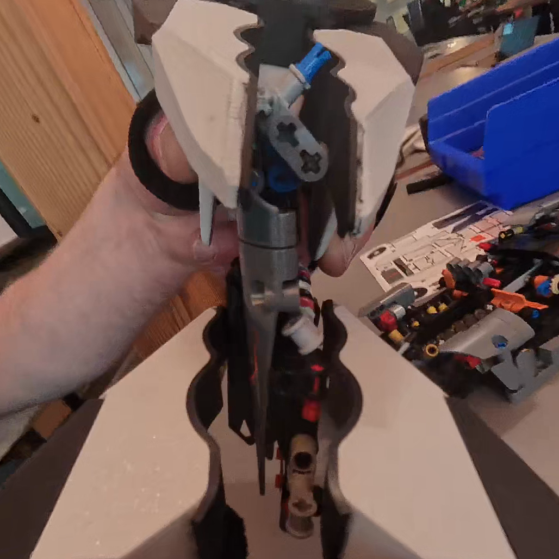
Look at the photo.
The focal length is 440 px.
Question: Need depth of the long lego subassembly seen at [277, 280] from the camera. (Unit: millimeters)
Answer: Its depth is about 104 mm.

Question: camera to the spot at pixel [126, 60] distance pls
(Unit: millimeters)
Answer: It's roughly 4656 mm from the lens.

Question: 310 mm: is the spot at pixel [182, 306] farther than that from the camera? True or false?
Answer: true

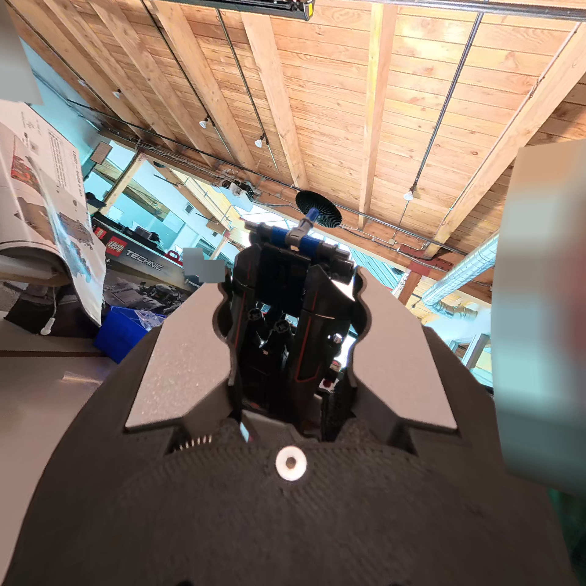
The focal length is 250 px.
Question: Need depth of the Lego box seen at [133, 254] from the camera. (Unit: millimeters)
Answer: Its depth is about 599 mm.

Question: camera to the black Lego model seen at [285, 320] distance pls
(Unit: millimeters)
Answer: It's roughly 133 mm from the lens.

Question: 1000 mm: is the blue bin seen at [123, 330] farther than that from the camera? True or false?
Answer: false

